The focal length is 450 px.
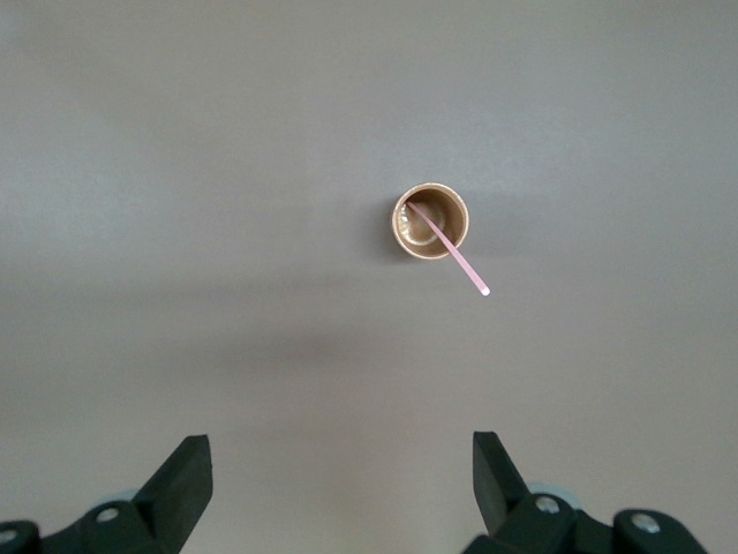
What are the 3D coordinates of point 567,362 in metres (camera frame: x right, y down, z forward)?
(0.272, 0.117, 0.617)

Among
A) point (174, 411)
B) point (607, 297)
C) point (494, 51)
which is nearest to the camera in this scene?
point (494, 51)

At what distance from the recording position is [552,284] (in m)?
0.601

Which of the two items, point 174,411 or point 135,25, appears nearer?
point 135,25

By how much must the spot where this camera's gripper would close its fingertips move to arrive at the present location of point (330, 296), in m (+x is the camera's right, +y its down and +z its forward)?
(-0.046, -0.036, 0.448)

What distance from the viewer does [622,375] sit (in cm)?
61.7

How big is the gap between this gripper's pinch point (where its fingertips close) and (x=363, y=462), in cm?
52.7

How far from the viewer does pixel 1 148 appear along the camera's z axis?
594 millimetres

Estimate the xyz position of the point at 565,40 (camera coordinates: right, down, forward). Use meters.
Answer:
(0.243, -0.298, 0.555)

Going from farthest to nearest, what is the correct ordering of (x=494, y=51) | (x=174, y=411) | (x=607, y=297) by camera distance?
(x=174, y=411) → (x=607, y=297) → (x=494, y=51)

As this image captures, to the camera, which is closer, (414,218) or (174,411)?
(414,218)

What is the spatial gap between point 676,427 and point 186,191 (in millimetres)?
756

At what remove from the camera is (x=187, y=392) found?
63.8cm

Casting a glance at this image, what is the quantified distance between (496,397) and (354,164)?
14.80 inches

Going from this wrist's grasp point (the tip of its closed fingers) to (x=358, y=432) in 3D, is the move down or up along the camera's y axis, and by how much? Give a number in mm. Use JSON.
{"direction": "down", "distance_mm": 161}

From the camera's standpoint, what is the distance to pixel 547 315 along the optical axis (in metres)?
0.608

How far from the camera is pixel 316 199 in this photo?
1.946ft

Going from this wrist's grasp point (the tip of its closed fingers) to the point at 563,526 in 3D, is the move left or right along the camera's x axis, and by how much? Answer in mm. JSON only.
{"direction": "right", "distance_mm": 53}

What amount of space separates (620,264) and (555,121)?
0.686ft

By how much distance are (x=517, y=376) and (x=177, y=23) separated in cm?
65.0

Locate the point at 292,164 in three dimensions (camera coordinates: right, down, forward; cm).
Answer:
(-10.5, -15.0, 58.7)

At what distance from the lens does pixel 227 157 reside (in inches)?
23.16

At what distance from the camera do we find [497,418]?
0.631 m

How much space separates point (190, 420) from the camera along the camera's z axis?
2.114ft

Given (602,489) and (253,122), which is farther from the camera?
(602,489)

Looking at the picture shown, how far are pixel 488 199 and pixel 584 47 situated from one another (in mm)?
219

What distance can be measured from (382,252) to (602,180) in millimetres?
303
